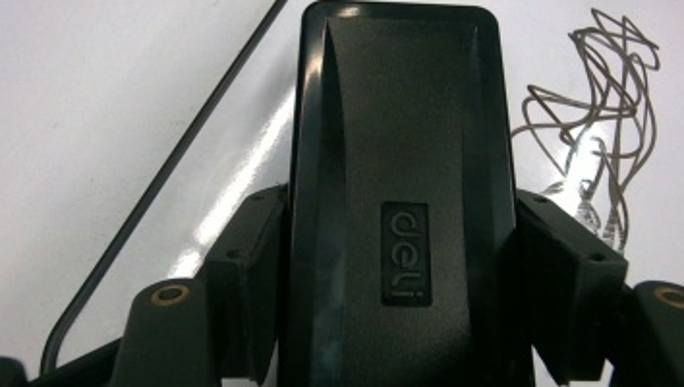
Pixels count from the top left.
Depth estimate for the dark scribble at [596, 124], please.
(A) 2.5 inches
(B) 5.0 inches
Answer:
(B) 5.0 inches
How much depth separates pixel [358, 175] from pixel [180, 107]?
(A) 0.5 inches
(B) 1.9 inches
(C) 0.8 inches
(D) 1.2 inches
Answer:
(B) 1.9 inches
Of the two, pixel [437, 14] and pixel [256, 124], which one is farther back?
(A) pixel [437, 14]
(B) pixel [256, 124]
Answer:
(B) pixel [256, 124]
Pixel [147, 111] is how far from the camera?
(A) 5.2 inches
(B) 9.2 inches
Answer:
(A) 5.2 inches
In this photo, does pixel [236, 43] lie less than 8 inches from the point the shot was taken from?
(A) Yes
(B) No
Answer:
(A) Yes
